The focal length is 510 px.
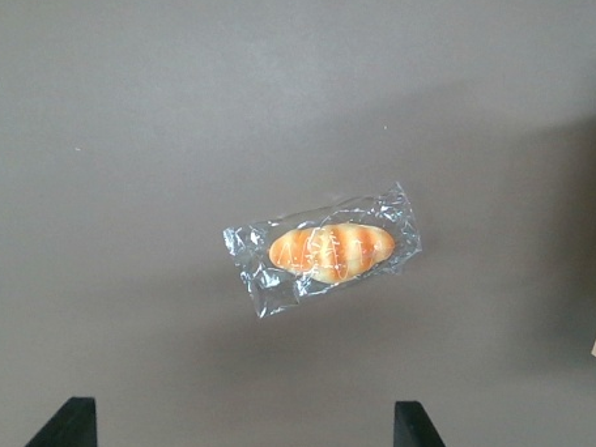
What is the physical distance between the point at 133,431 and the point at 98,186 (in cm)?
27.4

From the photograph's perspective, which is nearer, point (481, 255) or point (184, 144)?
point (184, 144)

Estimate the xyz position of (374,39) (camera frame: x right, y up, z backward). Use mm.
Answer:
(78, 189, -523)

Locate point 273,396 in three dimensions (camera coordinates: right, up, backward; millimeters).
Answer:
(-27, -190, -558)

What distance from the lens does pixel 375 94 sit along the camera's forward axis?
20.89 inches

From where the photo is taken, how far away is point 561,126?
54.7 centimetres

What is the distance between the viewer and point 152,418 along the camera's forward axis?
55.5 cm

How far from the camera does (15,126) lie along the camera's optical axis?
1.681 feet

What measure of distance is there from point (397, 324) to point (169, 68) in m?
0.364

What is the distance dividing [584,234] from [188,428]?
0.486 metres

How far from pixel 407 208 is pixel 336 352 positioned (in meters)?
0.173

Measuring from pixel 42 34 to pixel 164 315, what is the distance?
31.6cm

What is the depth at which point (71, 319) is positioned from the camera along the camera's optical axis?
53.8 cm

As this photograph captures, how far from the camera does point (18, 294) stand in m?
0.533

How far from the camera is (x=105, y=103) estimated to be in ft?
1.688

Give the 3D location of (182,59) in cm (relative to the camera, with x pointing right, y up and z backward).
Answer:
(-11.9, 16.8, -51.4)

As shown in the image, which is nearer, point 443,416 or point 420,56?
point 420,56

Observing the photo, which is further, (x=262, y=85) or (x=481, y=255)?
(x=481, y=255)

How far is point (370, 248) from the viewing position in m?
0.512

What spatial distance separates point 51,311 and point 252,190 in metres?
0.255

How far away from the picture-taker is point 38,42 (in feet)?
1.653
